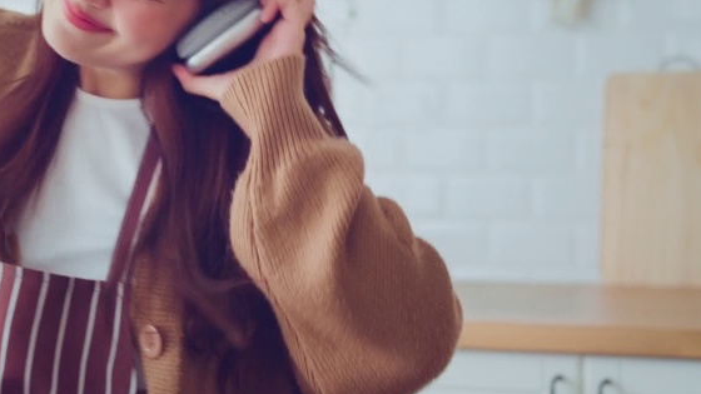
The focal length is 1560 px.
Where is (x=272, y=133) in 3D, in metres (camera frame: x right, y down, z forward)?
(-0.05, -0.04, 1.02)

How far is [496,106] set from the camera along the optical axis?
2928mm

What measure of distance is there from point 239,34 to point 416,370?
0.25 m

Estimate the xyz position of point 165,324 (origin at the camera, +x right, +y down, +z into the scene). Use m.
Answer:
(-0.13, 0.09, 1.08)

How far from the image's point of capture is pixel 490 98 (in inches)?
115

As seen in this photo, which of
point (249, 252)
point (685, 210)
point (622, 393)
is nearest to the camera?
point (249, 252)

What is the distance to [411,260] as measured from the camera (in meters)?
1.03

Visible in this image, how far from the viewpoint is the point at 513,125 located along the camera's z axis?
9.58ft

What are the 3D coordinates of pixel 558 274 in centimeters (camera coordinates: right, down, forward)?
(38, 14, 290)

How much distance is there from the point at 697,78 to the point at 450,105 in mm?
454

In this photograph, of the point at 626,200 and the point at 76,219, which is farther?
the point at 626,200

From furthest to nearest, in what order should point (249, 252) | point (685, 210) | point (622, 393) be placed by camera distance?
point (685, 210) > point (622, 393) > point (249, 252)

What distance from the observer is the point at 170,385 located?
42.3 inches

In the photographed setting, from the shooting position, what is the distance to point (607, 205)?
283 centimetres

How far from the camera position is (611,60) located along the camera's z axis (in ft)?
9.39

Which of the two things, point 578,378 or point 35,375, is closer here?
point 35,375

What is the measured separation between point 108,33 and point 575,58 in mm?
1939

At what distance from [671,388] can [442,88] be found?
898 mm

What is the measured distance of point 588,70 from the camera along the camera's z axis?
287cm

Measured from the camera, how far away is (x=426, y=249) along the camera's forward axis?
1071 mm

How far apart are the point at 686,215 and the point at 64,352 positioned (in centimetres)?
188

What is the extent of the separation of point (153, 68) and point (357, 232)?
0.69 ft

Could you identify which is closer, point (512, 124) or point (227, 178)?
point (227, 178)
